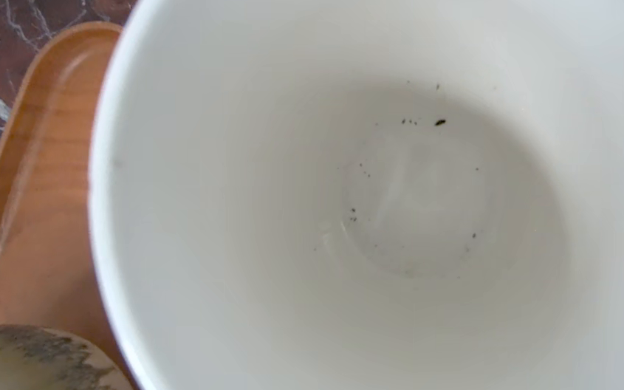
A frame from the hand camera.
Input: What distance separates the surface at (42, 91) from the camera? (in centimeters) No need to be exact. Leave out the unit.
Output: 26
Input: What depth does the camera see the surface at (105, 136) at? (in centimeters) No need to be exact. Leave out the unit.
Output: 7
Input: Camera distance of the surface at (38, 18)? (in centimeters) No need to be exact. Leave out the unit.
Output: 28
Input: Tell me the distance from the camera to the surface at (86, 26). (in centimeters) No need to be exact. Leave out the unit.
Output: 25
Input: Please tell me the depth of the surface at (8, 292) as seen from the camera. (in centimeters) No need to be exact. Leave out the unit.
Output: 27
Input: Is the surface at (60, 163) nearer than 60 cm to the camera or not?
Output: Yes
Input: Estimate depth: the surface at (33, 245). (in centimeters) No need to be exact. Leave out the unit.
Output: 26
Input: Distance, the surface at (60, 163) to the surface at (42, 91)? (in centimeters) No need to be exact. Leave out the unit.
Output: 3
